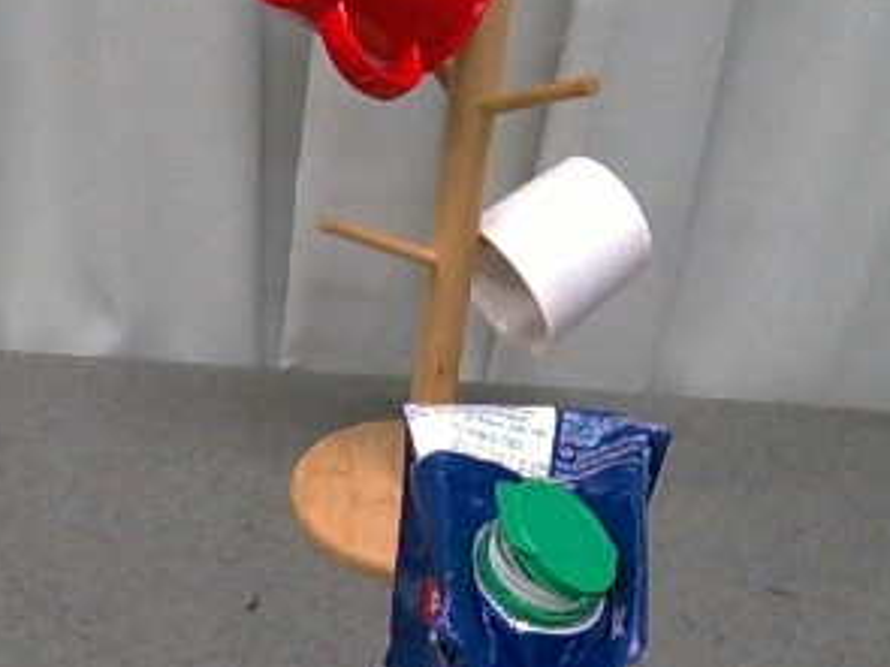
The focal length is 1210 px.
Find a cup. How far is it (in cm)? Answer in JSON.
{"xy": [568, 236], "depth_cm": 52.6}
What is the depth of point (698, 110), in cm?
63.3
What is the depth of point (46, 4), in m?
0.628
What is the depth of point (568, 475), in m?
0.289
